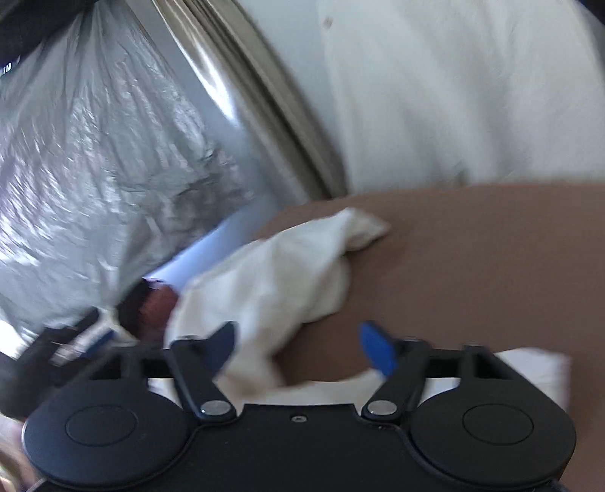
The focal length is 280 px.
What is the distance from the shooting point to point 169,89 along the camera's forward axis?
2.861 feet

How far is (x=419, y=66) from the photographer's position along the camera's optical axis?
50.5 centimetres

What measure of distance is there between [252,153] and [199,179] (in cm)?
27.2

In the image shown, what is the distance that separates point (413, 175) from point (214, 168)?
0.724 m

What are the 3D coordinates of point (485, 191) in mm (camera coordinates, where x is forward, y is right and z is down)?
(468, 374, -138)

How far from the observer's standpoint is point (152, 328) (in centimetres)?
66.7

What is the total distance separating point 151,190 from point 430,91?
89.2cm

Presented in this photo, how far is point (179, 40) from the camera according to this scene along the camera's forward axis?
827mm

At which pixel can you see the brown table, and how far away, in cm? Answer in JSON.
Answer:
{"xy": [473, 265], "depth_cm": 35.9}

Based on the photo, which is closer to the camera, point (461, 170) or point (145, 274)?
point (461, 170)

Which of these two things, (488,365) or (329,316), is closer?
(488,365)

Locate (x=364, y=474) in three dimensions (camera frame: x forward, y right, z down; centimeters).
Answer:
(4.0, 1.2, 3.8)

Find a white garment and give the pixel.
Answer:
[272, 273]

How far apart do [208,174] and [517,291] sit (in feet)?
3.371

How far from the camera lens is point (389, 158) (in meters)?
0.751

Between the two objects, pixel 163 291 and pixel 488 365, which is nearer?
pixel 488 365

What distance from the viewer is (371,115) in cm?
70.6

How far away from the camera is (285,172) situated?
3.687 feet

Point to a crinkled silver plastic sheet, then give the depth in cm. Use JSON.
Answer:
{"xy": [95, 159], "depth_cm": 74.5}

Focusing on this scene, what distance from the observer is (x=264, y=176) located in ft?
3.874
